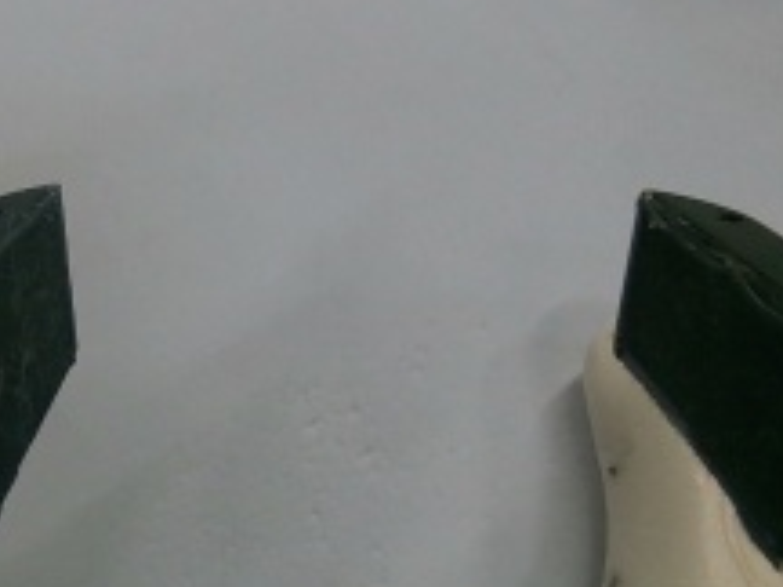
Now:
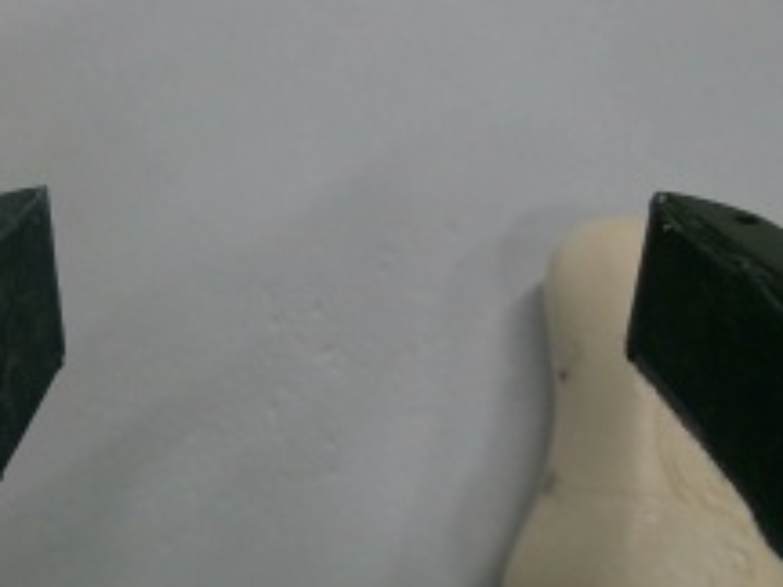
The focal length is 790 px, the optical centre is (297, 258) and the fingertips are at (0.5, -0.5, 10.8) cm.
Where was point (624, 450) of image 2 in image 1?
[691, 546]
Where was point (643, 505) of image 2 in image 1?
out of view
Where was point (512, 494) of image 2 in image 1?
out of view
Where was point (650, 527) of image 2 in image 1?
out of view
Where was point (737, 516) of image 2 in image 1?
out of view
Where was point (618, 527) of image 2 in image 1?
out of view
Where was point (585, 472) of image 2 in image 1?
[652, 572]
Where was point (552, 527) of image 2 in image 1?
out of view
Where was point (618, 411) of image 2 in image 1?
[678, 505]
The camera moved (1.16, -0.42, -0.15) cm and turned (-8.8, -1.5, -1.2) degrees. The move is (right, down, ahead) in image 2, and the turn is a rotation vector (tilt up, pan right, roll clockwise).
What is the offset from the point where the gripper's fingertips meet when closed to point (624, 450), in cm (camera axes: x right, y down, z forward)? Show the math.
Match in image 1: (691, 546)
Lens distortion: small
Corrected for the turn = (691, 546) rotated by (8.8, 1.5, 1.2) degrees = (695, 426)
Shift in x = 695 - 624 = 71 px
Pixels from centre = 695 - 297 = 398 px
Depth = (focal length * move right - pixels from centre * move ahead) / shift = (790 * 1.16 - 398 * (-0.15)) / 71 = (916.4 - (-59.7)) / 71 = 976.1 / 71 = 13.7 cm
Right of the camera = (x - centre x) * depth / focal length = (624 - 297) * 13.7 / 790 = 5.7 cm
Down from the camera = (y - centre y) * depth / focal length = (450 - 258) * 13.7 / 790 = 3.3 cm
Offset = (right, down, depth) - fingertips = (5.7, 3.3, 13.7) - (0.5, -0.5, 10.8) = (5.2, 3.8, 2.9) cm
If I closed now, would that point be between the fingertips? no
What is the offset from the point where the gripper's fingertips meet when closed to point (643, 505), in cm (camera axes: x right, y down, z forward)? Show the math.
Match in image 1: out of view, so can't triangulate
Depth ~ 13.0 cm
Right of the camera = (x - centre x) * depth / focal length = (643 - 297) * 13.0 / 790 = 5.7 cm
Down from the camera = (y - centre y) * depth / focal length = (505 - 258) * 13.0 / 790 = 4.1 cm
Offset = (right, down, depth) - fingertips = (5.7, 4.1, 13.0) - (0.5, -0.5, 10.8) = (5.2, 4.6, 2.2) cm
If I closed now, would that point be between the fingertips? no
